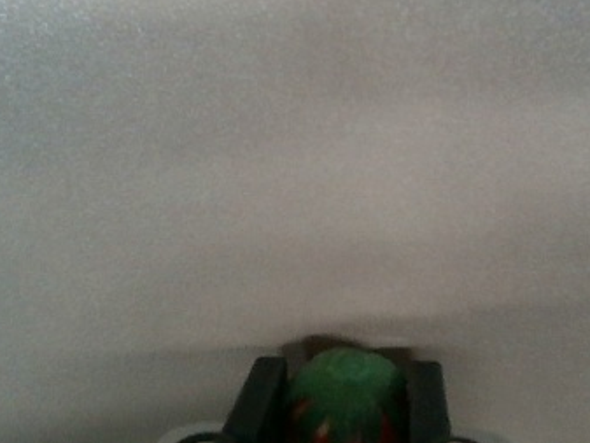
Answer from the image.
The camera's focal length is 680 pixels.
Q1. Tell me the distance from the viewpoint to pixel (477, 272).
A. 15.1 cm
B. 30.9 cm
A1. A. 15.1 cm

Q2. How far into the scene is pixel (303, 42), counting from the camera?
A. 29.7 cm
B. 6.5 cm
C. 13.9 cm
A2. C. 13.9 cm

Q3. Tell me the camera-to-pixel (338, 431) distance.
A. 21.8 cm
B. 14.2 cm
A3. B. 14.2 cm

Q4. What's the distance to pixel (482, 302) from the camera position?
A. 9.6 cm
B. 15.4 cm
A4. B. 15.4 cm

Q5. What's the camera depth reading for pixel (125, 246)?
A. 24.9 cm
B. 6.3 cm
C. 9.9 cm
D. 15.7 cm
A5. D. 15.7 cm

